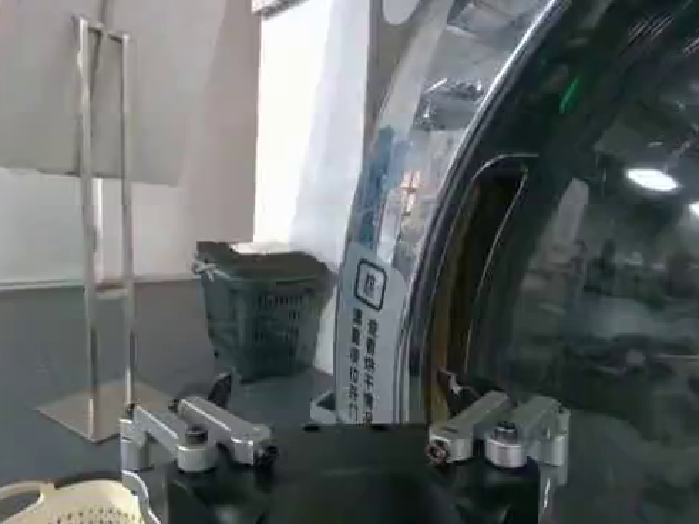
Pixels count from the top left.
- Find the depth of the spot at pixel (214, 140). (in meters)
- 3.260 m
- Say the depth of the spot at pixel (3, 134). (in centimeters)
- 104.8 cm
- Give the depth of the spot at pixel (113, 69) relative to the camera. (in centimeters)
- 125.4 cm
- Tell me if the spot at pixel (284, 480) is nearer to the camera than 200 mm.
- yes
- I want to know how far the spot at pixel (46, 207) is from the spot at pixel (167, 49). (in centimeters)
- 198.3 cm
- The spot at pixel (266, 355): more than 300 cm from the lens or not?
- no
